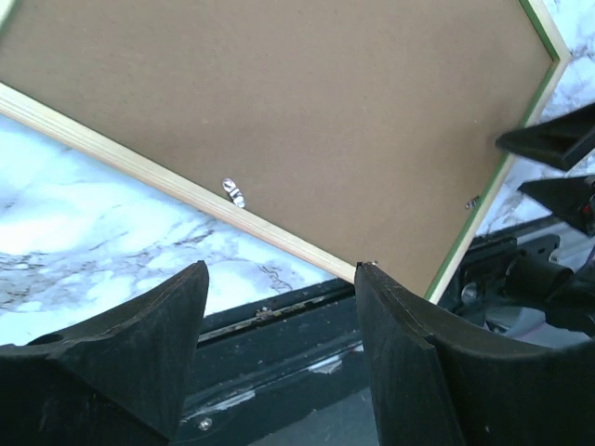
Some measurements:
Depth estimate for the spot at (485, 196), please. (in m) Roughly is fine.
About 0.40 m.
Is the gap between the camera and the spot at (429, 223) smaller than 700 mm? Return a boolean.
true
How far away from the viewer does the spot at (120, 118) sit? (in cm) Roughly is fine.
Roughly 23 cm from the viewpoint.
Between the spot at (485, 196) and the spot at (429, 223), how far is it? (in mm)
It comes to 80 mm.
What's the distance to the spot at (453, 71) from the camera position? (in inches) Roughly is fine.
It's about 13 in away.
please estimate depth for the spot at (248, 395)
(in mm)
I'd say 338 mm.
